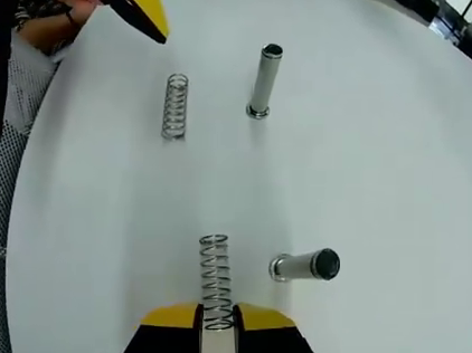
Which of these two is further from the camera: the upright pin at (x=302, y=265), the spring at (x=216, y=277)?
The spring.
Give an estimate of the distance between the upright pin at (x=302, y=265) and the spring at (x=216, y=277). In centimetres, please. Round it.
Roughly 5 centimetres.
